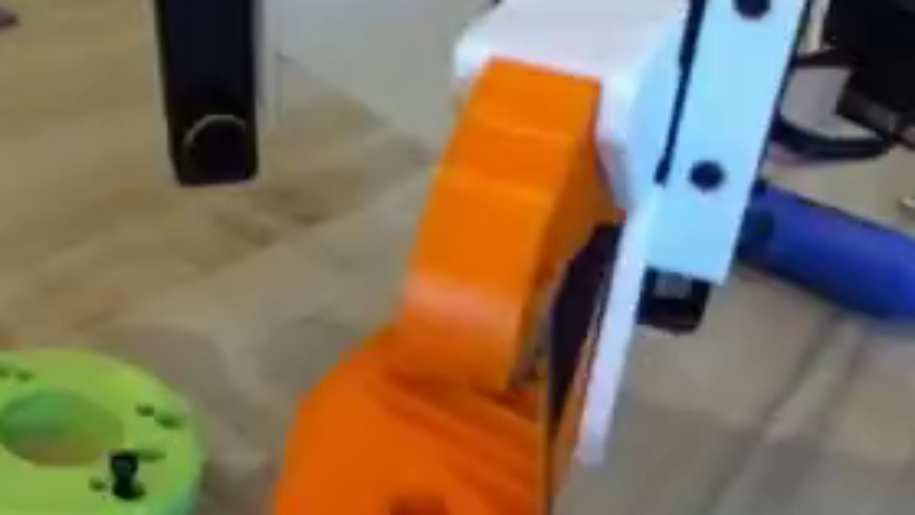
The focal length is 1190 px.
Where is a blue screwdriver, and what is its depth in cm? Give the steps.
Location: (824, 250)
Endpoints: (847, 305), (877, 225)
Size in the image = √((877 − 847)² + (305 − 225)²) = 85 px
Real size ≈ 4.5 cm
Depth = focal length × real size / size in the image = 1190 × 4.5 / 85 = 63.0 cm
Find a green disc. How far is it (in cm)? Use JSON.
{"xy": [37, 421], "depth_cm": 38.9}
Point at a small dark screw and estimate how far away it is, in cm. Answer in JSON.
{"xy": [122, 464], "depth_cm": 35.9}
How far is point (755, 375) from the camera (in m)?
0.57
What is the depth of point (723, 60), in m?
0.24
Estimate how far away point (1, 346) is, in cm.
42.9
